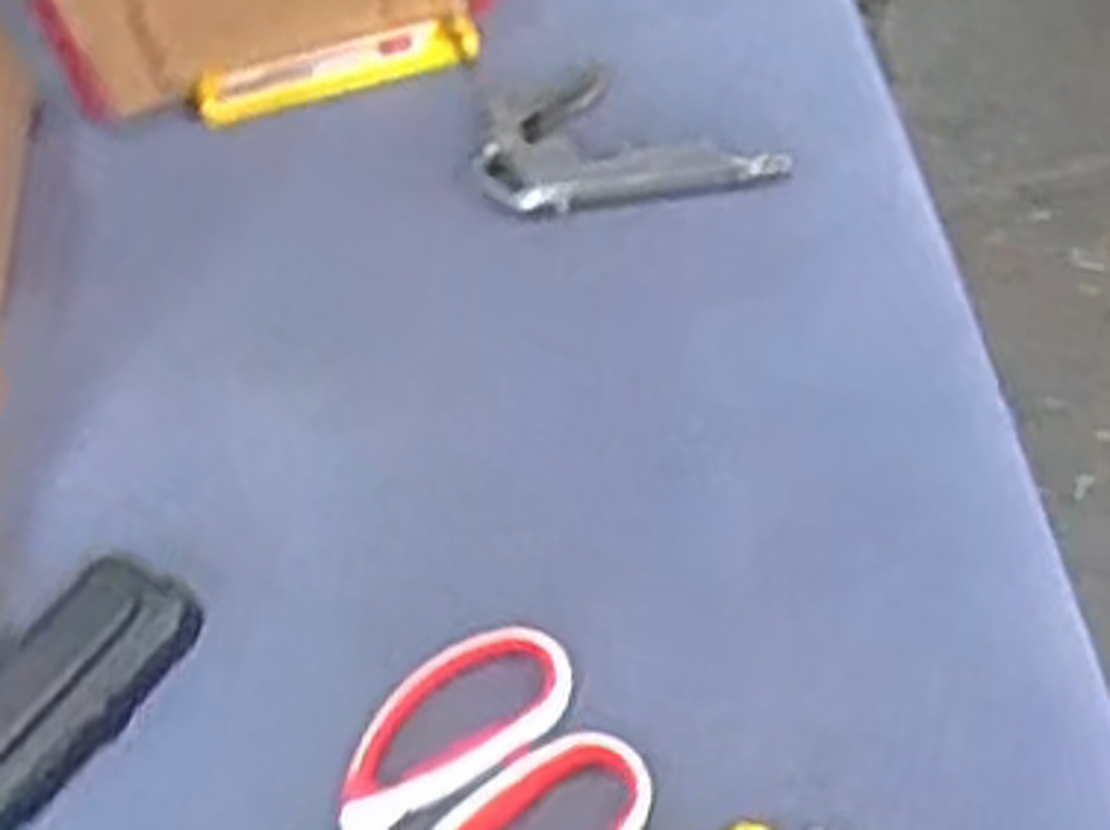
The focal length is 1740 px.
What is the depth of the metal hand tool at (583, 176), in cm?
79.3
